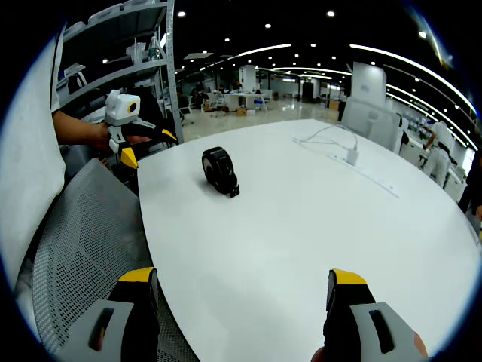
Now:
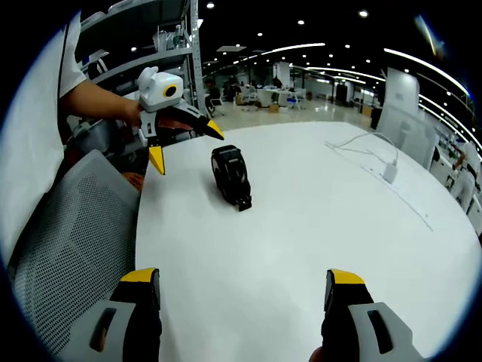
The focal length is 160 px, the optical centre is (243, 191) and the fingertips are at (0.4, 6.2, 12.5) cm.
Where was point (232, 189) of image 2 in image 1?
[223, 181]
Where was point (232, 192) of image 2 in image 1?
[223, 184]
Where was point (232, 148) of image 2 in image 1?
[219, 148]
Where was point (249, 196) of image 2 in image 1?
[236, 185]
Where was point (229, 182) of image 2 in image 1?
[220, 175]
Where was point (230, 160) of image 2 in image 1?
[220, 157]
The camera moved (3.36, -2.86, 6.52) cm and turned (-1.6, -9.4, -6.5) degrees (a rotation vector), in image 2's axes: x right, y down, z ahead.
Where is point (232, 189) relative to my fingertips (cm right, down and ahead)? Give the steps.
Match in image 1: (223, 181)
Lens distortion: small
With the camera's turn undone = (223, 181) rotated by (1.6, 9.4, 6.5) degrees = (251, 176)
Disparity in x = 251 − 232 = 19 px
Pixels from centre = 251 − 243 = 8 px
Depth = (focal length × move right − pixels from centre × move ahead) / disparity = (160 × 3.36 − 8 × 6.52) / 19 = (537.6 − 52.16) / 19 = 485.44 / 19 = 25.5 cm
Right of the camera = (x − centre x) × depth / focal length = (232 − 243) × 25.5 / 160 = -1.8 cm
Down from the camera = (y − centre y) × depth / focal length = (189 − 191) × 25.5 / 160 = -0.3 cm
From the fingertips = (right, down, depth) − fingertips = (-1.8, -0.3, 25.5) − (0.4, 6.2, 12.5) = (-2.2, -6.5, 13.0) cm
Is that point where the fingertips would close? no
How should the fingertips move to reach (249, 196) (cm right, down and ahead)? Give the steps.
Match in image 1: (236, 185)
Lens distortion: small
With the camera's turn undone = (236, 185) rotated by (1.6, 9.4, 6.5) degrees = (263, 181)
Disparity in y = 181 − 196 = -15 px
Pixels from centre = 181 − 191 = -10 px
Depth = (focal length × move down − pixels from centre × move ahead) / disparity = (160 × (-2.86) − (-10) × 6.52) / (-15) = (-457.6 − (-65.2)) / (-15) = -392.4 / (-15) = 26.2 cm
Right of the camera = (x − centre x) × depth / focal length = (249 − 243) × 26.2 / 160 = 1.0 cm
Down from the camera = (y − centre y) × depth / focal length = (196 − 191) × 26.2 / 160 = 0.8 cm
From the fingertips = (right, down, depth) − fingertips = (1.0, 0.8, 26.2) − (0.4, 6.2, 12.5) = (0.6, -5.4, 13.7) cm
Is that point where the fingertips would close? no
